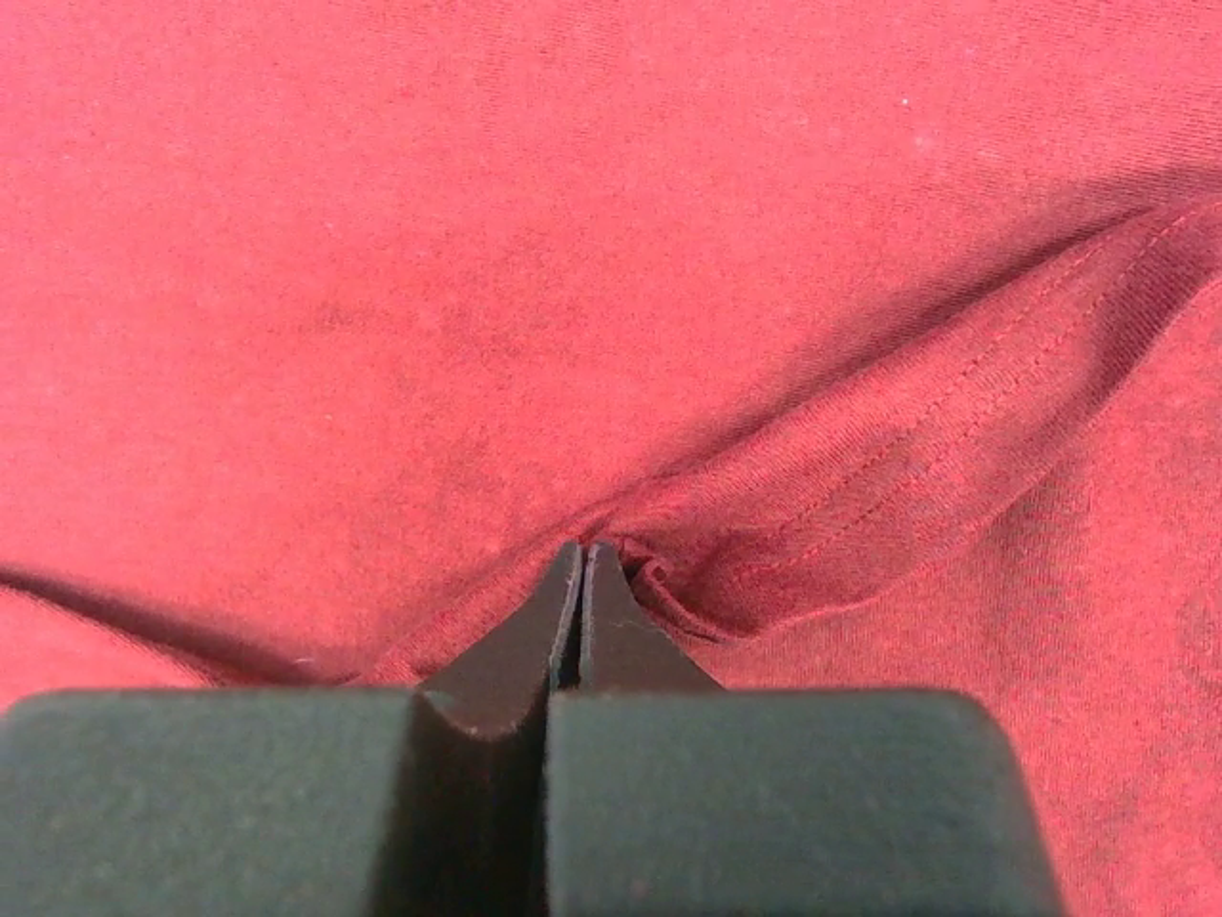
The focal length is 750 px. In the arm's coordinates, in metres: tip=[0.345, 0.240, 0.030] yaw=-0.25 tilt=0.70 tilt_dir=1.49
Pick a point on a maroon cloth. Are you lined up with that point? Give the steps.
Maroon cloth: at (478, 230)
Where the gripper would land if lowered straight down: (594, 546)
Offset right in the image ≈ -0.023 m
Offset up in the image ≈ 0.065 m
Image right, in the arm's axes = (cos(yaw), sin(yaw)) = (cos(-0.25), sin(-0.25)) = (0.969, -0.247)
Image up, in the arm's axes = (-sin(yaw), cos(yaw)) = (0.247, 0.969)
Move = offset right * image right + offset up * image up = -0.023 * (0.969, -0.247) + 0.065 * (0.247, 0.969) = (-0.006, 0.069) m
Target = tip + move = (0.345, 0.240) + (-0.006, 0.069) = (0.339, 0.309) m
Length of the move = sqrt((-0.006)^2 + 0.069^2) = 0.069 m
Lined up (within 0.02 m)? 0.069 >= 0.02, so no
